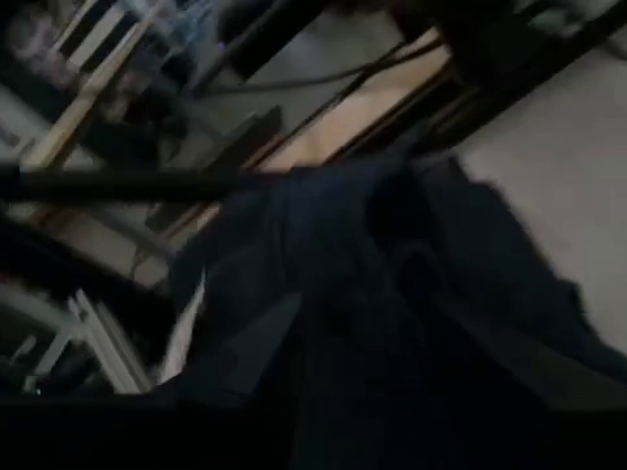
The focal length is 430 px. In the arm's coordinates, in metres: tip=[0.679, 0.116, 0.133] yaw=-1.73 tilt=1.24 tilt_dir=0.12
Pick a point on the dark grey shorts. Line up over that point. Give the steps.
Dark grey shorts: at (362, 281)
Spot straight below the gripper: (371, 314)
Offset right in the picture: about 0.001 m
Offset up in the picture: about 0.008 m
Picture right, in the arm's axes = (cos(yaw), sin(yaw)) = (cos(-1.73), sin(-1.73)) = (-0.159, -0.987)
Picture up, in the arm's axes = (-sin(yaw), cos(yaw)) = (0.987, -0.159)
Move = offset right * picture right + offset up * picture up = 0.001 * (-0.159, -0.987) + 0.008 * (0.987, -0.159) = (0.008, -0.002) m
Target = tip + move = (0.679, 0.116) + (0.008, -0.002) = (0.687, 0.114) m
Distance to move = sqrt(0.008^2 + (-0.002)^2) = 0.008 m
Lined up to begin with (within 0.02 m)? 0.008 < 0.02, so yes
